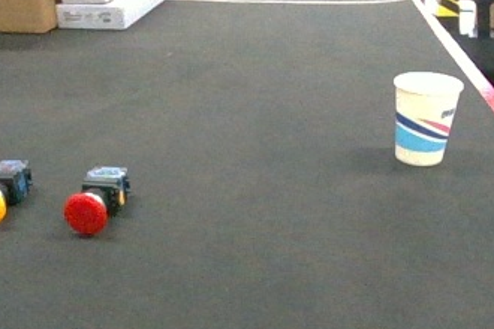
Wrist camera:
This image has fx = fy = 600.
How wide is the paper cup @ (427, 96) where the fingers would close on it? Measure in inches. 2.4
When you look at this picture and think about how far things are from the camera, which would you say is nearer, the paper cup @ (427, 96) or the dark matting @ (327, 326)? dark matting
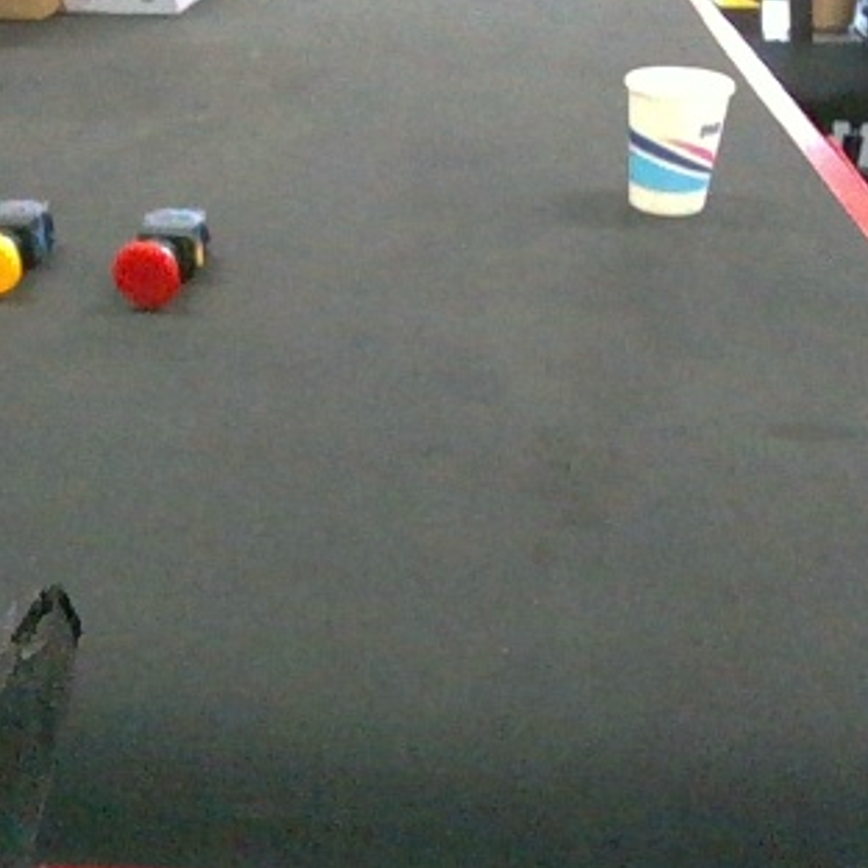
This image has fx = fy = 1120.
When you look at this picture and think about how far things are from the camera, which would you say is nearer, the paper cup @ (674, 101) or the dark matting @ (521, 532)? dark matting
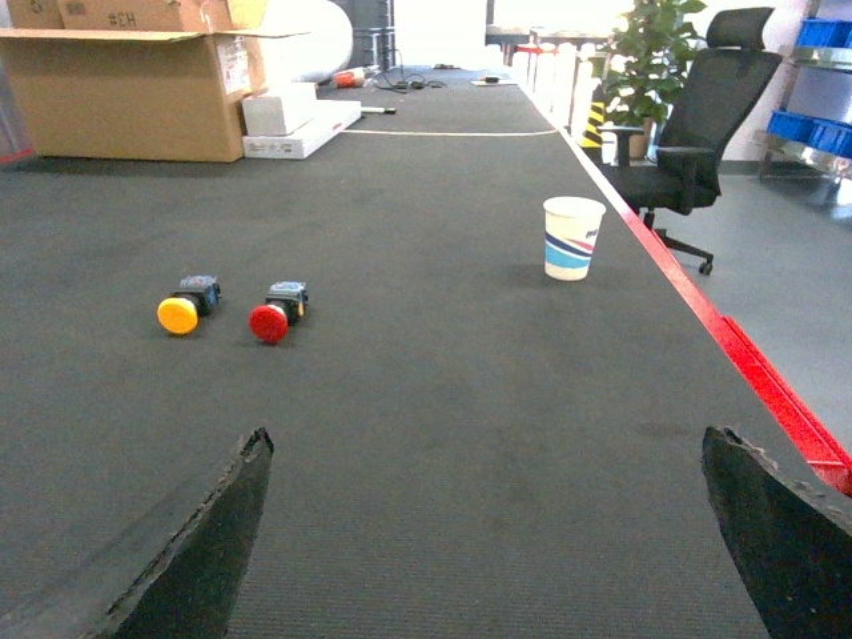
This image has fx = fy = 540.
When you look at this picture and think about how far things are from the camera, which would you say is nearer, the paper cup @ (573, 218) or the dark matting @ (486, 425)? dark matting
